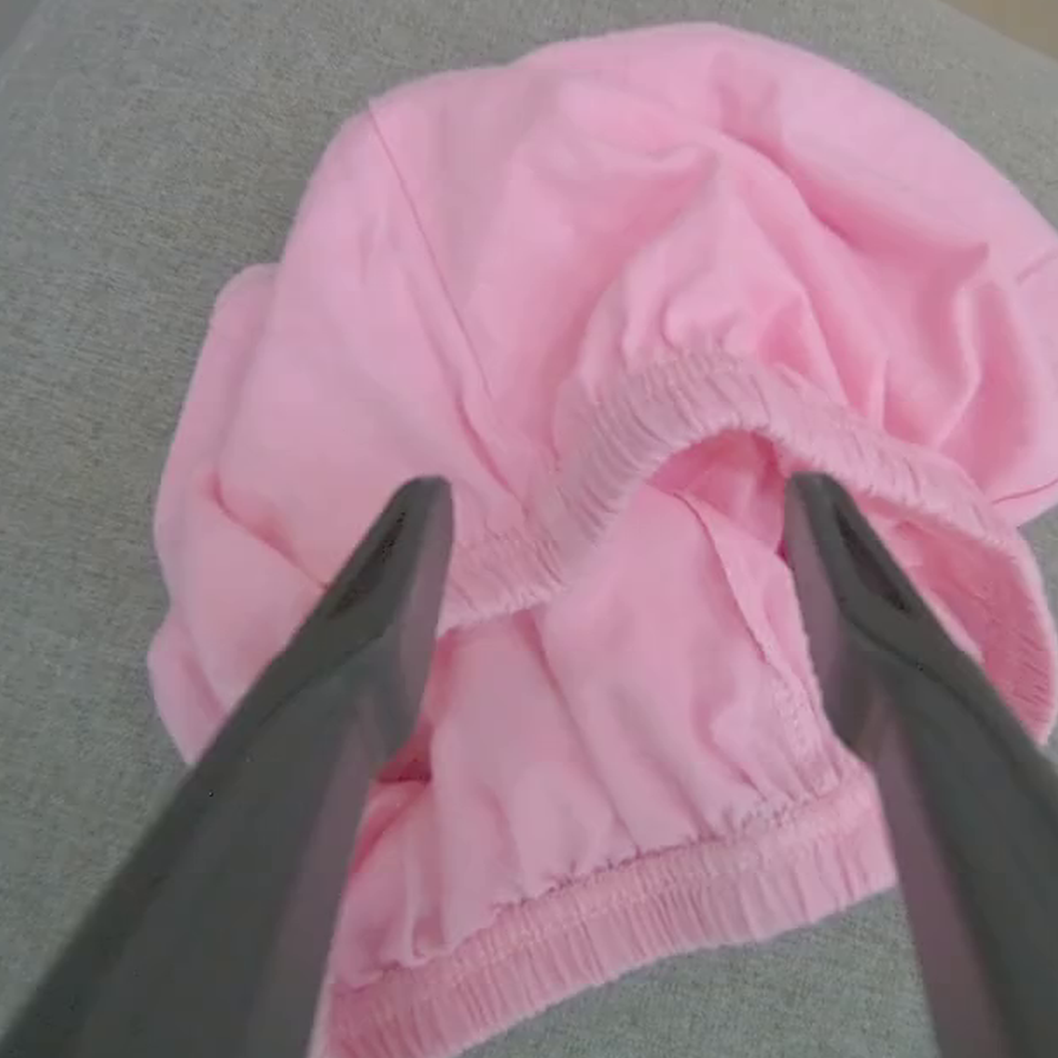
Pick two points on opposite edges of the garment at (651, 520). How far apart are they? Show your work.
Actual size ≈ 17.7 cm
Edge pixels: (472, 72), (811, 919)
Size in pixels = √((811 - 472)² + (919 - 72)²) = 912 px
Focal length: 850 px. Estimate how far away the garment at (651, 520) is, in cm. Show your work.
Depth = focal length × actual size / size in pixels = 850 × 17.7 / 912 = 16.5 cm
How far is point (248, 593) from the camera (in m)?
0.151
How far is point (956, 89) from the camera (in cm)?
26.4
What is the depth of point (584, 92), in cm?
17.5
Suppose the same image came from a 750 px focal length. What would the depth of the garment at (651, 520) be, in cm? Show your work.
Depth = focal length × actual size / size in pixels = 750 × 17.7 / 912 = 14.6 cm
